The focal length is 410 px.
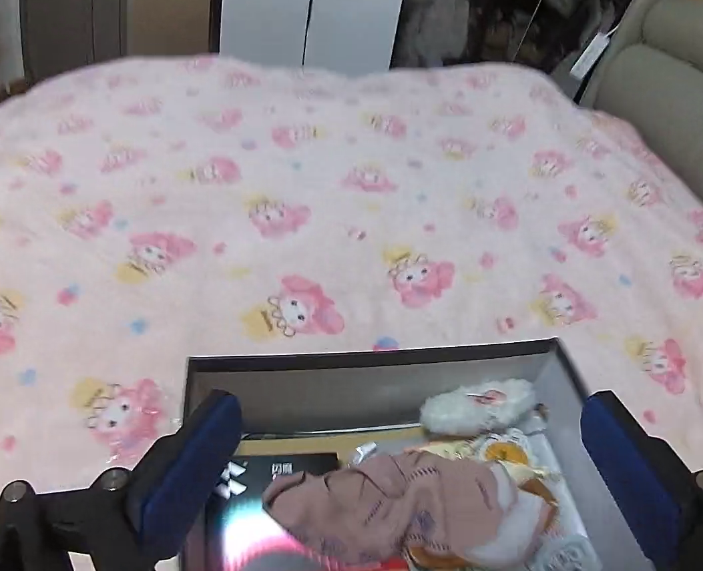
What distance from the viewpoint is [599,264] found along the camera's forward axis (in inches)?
20.25

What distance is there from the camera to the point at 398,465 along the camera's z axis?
261 mm

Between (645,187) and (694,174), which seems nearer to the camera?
(645,187)

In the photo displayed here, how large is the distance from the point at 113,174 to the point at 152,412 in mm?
430

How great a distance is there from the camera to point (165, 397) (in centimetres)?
33.7

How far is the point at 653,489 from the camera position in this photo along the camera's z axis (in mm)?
60

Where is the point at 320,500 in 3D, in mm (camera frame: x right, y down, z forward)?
(-24, 141, 245)

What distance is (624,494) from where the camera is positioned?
0.072 m

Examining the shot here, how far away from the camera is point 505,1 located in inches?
55.40

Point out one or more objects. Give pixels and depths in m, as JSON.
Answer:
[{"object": "dark container", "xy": [571, 375], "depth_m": 0.293}, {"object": "bed", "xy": [277, 188], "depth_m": 0.579}, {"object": "black booklet", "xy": [274, 469], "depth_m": 0.277}, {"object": "pink cloth", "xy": [384, 495], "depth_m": 0.256}, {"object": "white fluffy pouch", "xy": [477, 408], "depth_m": 0.297}]

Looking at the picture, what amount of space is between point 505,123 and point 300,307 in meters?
0.651

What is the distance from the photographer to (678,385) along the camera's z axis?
0.365 m

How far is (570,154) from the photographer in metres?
0.694

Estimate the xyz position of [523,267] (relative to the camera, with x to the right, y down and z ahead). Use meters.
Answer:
(0.226, -0.023, 0.508)

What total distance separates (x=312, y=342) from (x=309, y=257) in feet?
0.397

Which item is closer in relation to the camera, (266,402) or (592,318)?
(266,402)

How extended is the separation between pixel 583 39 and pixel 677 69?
3.200 feet

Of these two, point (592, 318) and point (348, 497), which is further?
point (592, 318)
